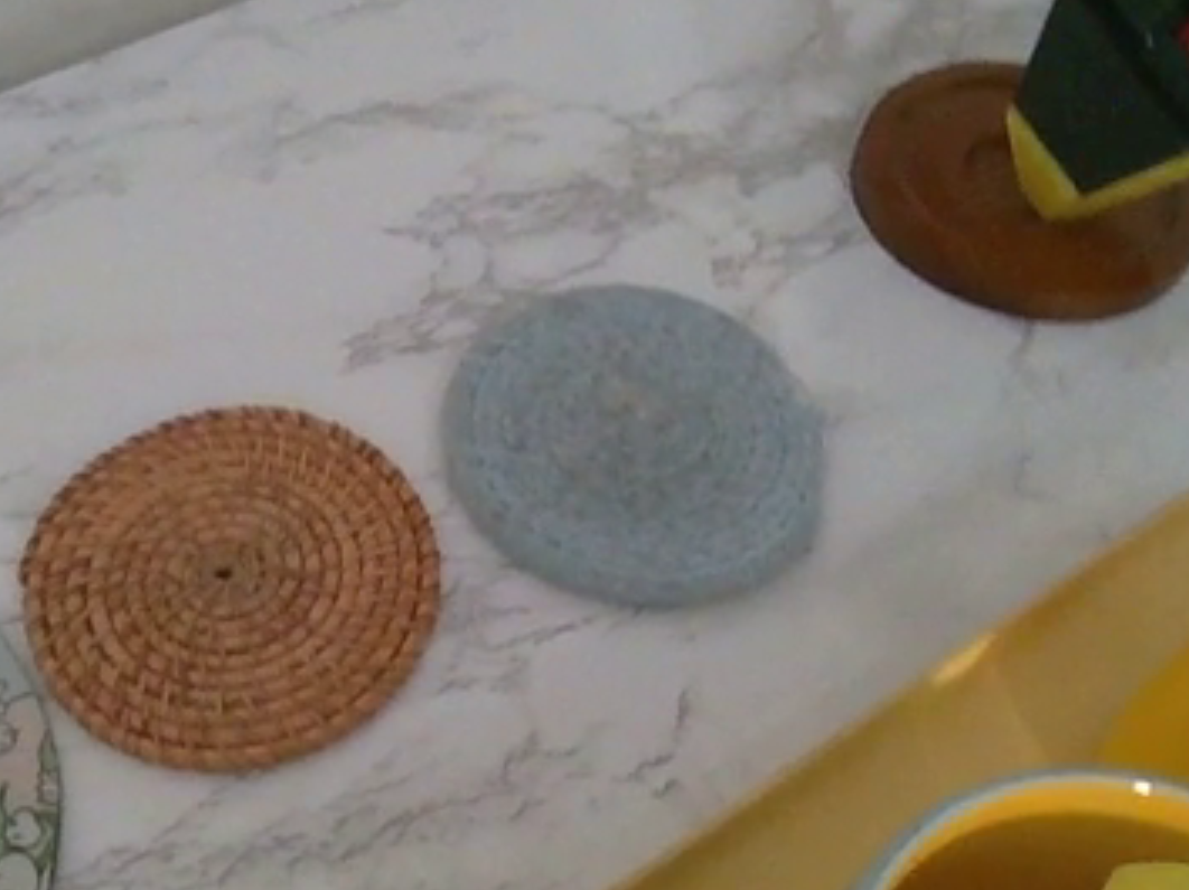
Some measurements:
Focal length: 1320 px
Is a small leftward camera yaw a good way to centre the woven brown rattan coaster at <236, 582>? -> Yes
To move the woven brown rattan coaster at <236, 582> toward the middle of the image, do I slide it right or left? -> Right
